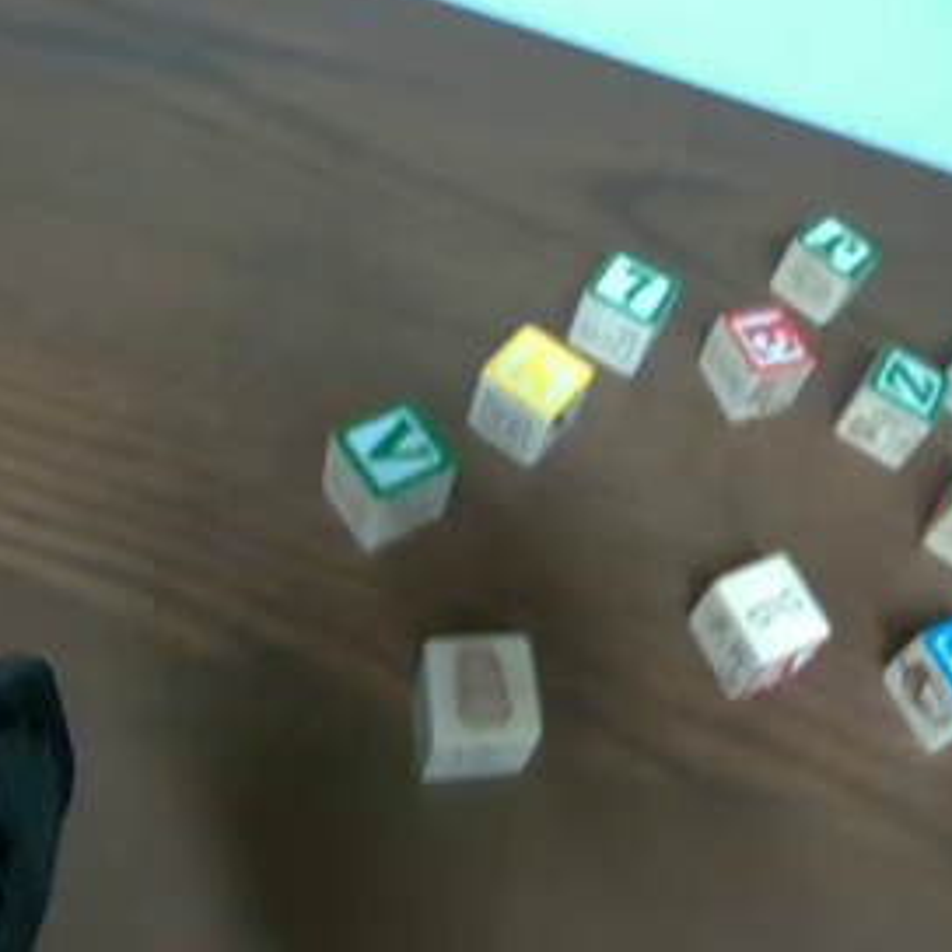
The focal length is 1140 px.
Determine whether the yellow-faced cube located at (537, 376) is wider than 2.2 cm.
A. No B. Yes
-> B. Yes
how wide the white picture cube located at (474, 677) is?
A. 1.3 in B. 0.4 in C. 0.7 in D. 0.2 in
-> A. 1.3 in
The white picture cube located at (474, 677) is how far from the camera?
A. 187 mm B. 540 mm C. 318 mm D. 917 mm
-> C. 318 mm
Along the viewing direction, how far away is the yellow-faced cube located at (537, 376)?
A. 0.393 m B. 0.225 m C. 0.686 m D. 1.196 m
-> A. 0.393 m
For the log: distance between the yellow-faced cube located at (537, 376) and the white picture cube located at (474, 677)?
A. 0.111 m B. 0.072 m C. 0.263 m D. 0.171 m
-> A. 0.111 m
